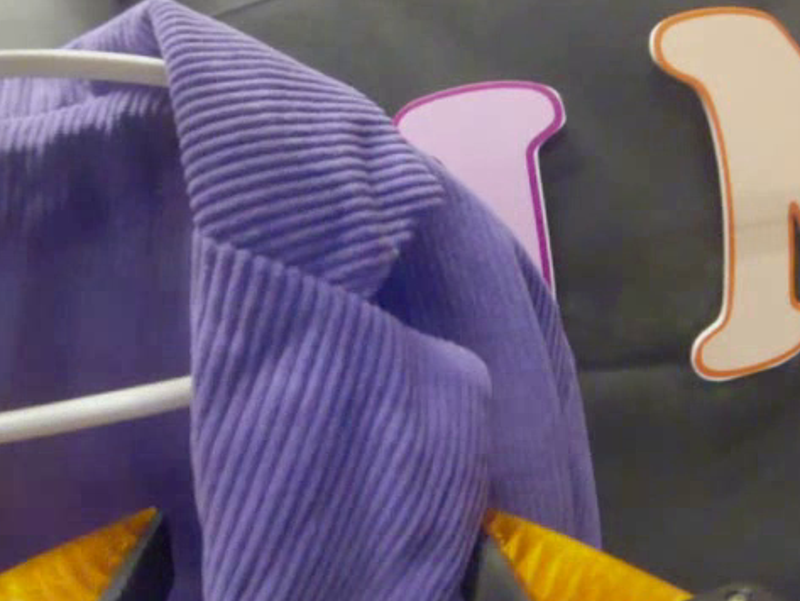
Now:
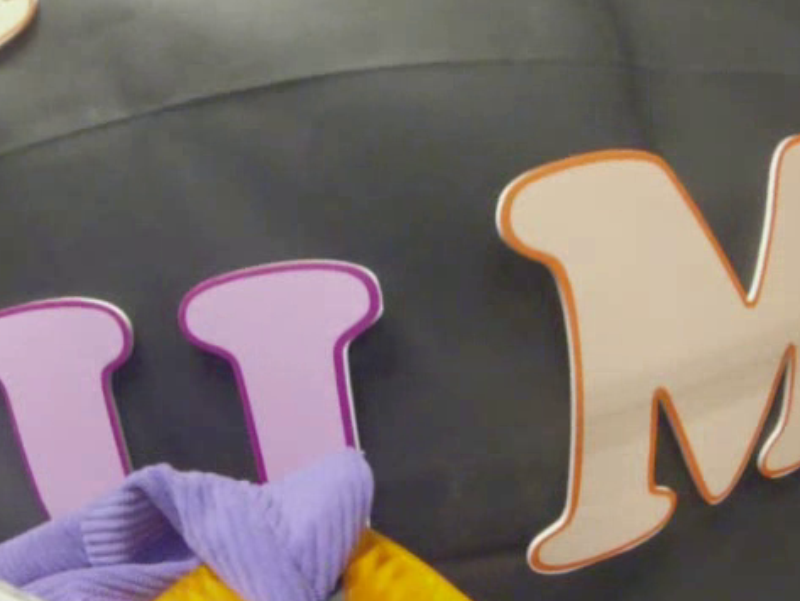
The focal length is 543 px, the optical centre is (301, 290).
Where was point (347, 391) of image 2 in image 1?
[538, 188]
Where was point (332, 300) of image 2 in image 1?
[523, 112]
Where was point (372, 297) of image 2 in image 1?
[556, 109]
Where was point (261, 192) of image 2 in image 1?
[456, 33]
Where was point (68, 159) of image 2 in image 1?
[279, 16]
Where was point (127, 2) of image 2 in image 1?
out of view
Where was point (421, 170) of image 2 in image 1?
[584, 18]
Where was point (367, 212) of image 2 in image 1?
[545, 49]
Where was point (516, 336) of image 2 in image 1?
[673, 151]
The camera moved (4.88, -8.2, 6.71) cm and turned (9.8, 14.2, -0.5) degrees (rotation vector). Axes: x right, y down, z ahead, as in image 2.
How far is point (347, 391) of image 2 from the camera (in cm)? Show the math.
Same point in image 1: (538, 188)
Lens distortion: too large to triangulate
Estimated depth ≈ 31.9 cm
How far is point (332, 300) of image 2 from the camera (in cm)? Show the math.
Same point in image 1: (523, 112)
Lens distortion: too large to triangulate
Estimated depth ≈ 32.4 cm
